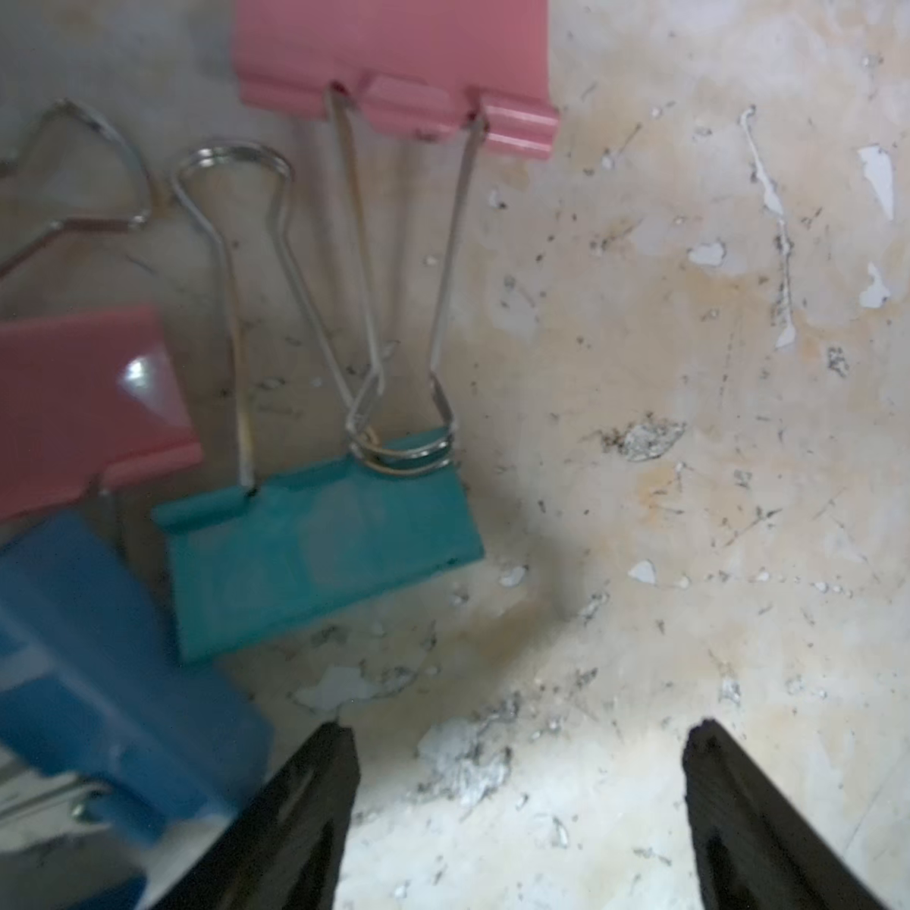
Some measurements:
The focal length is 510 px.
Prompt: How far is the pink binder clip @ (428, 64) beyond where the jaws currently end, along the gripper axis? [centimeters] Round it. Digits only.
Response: 4

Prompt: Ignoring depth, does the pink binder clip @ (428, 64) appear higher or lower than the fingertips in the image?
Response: Higher

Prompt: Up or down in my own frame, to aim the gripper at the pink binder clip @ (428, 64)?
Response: up

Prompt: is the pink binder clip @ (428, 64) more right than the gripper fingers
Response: Nope

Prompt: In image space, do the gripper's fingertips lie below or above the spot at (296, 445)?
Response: Below

